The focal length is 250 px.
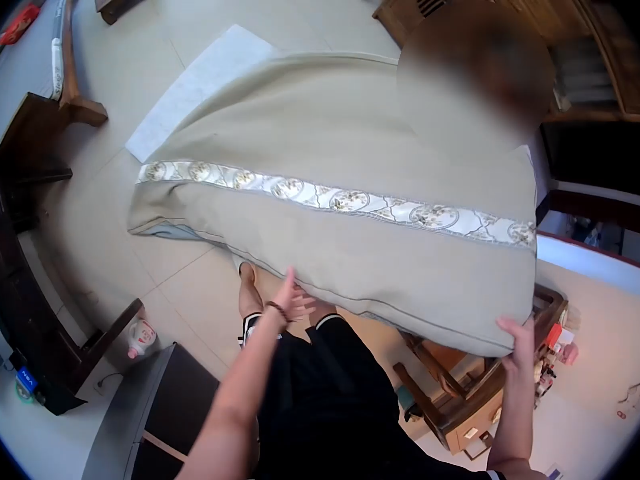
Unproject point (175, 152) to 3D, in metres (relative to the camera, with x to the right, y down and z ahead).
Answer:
(-0.678, -0.412, 0.961)

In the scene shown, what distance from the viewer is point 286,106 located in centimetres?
98.0

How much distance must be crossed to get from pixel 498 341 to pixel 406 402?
1.76 m

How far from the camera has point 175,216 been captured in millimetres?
1070

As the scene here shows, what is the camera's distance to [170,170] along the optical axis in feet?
3.25

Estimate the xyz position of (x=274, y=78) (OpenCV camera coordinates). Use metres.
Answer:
(-0.197, -0.705, 0.894)

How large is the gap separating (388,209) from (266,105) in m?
0.75

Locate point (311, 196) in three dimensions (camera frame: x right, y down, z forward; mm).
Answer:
(-29, -142, 801)

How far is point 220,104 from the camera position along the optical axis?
908mm

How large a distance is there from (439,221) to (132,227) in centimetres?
142.2

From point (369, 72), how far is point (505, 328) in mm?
1051

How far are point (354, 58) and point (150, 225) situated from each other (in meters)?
1.28

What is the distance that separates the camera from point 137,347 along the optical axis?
100.8 centimetres

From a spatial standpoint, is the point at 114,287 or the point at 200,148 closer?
the point at 200,148

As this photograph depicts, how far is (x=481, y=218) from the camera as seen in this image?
0.49 metres

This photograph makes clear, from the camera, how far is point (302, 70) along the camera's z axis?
35.08 inches

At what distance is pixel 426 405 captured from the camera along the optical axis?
1454mm

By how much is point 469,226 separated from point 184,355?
1.67m

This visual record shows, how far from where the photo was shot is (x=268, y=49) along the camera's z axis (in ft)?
3.44
